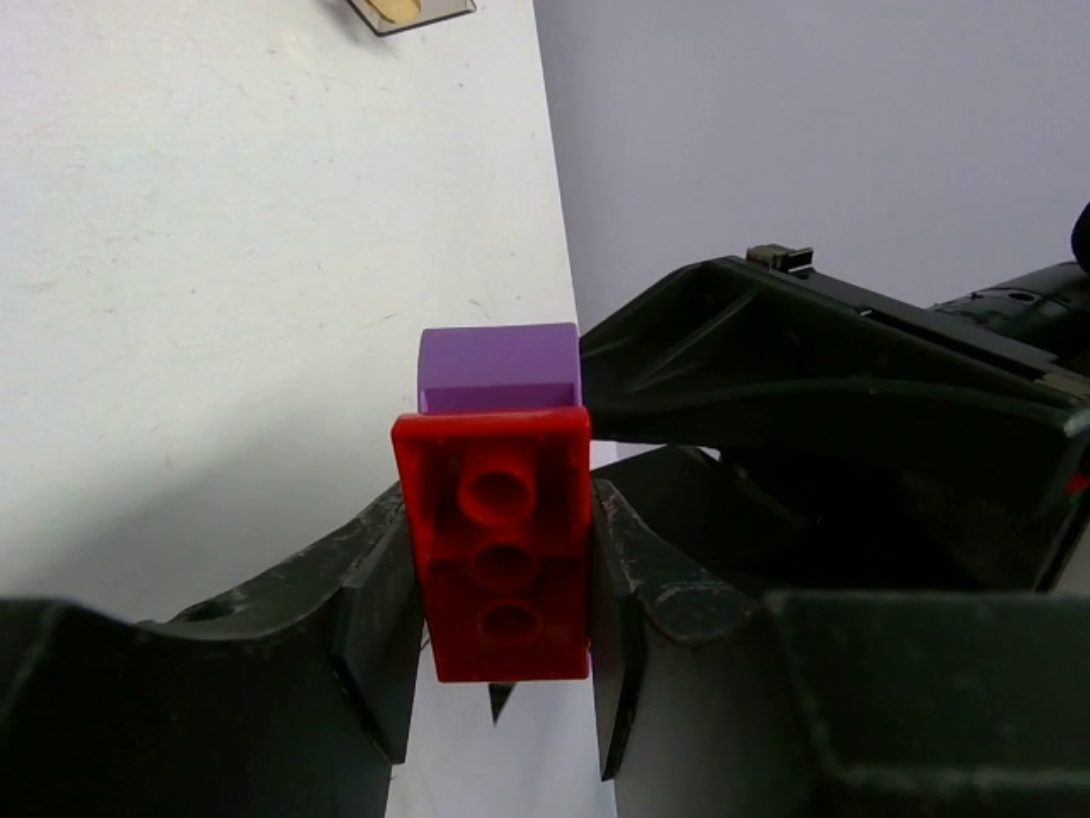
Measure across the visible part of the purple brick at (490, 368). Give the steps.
Real size ≈ 3.1 cm
Opposite edges: (418, 371), (578, 366)
Size in pixels = √((578 - 418)² + (371 - 366)²) = 160 px
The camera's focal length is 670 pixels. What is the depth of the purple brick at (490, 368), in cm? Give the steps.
Depth = focal length × real size / size in pixels = 670 × 3.1 / 160 = 13.0 cm
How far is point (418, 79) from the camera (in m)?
0.441
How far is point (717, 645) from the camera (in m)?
0.041
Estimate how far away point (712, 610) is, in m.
0.074
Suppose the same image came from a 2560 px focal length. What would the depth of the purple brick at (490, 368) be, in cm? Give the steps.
Depth = focal length × real size / size in pixels = 2560 × 3.1 / 160 = 49.6 cm
